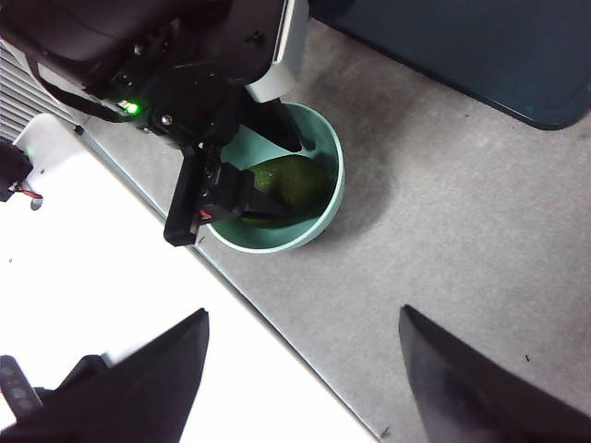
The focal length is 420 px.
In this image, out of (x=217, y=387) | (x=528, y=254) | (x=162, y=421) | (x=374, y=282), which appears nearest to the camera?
(x=162, y=421)

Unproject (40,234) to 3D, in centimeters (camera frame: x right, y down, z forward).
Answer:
(-28.5, 1.6, 45.4)

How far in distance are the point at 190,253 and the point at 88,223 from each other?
0.133 m

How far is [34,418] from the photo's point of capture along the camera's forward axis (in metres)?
0.070

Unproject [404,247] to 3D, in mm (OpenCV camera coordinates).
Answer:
(77, 21, 316)

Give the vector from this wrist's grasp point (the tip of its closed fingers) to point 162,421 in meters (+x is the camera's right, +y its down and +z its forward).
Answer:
(-0.032, 0.014, -0.032)

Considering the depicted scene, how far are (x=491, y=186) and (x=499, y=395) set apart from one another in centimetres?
25.7

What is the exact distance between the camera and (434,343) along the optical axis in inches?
3.78

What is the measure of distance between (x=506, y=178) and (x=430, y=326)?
235 mm

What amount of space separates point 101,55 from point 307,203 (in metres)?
0.175

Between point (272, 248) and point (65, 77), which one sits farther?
point (272, 248)

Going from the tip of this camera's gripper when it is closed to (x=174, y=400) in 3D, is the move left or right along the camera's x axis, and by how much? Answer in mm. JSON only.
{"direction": "left", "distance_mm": 31}

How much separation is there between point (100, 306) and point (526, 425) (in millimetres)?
408

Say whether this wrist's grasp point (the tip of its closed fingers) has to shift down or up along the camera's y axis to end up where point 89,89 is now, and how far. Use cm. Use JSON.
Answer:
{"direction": "up", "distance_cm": 8.8}

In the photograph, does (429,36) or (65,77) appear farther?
(429,36)

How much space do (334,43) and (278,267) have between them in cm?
21.1

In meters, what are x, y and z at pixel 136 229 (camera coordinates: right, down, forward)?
(-0.163, 0.009, 0.409)

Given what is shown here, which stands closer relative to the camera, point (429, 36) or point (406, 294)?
point (406, 294)

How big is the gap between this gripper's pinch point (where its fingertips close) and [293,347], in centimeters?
21.8

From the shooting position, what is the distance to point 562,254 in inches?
10.94

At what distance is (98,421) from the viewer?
0.227 feet

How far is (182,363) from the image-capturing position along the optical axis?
100 mm

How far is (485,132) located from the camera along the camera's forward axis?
0.316 m

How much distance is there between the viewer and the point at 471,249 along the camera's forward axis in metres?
0.299

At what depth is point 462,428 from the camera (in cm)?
8.3

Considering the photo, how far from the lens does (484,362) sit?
0.088 m

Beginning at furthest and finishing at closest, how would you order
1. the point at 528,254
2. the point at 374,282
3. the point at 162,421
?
1. the point at 374,282
2. the point at 528,254
3. the point at 162,421
